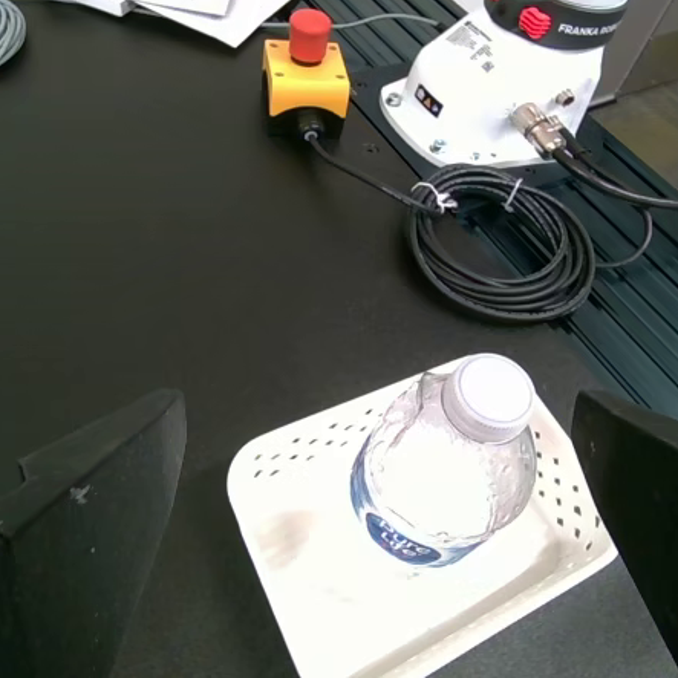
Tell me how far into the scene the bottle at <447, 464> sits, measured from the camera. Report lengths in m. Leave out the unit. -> 0.207
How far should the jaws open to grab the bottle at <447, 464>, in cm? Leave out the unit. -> 6.1
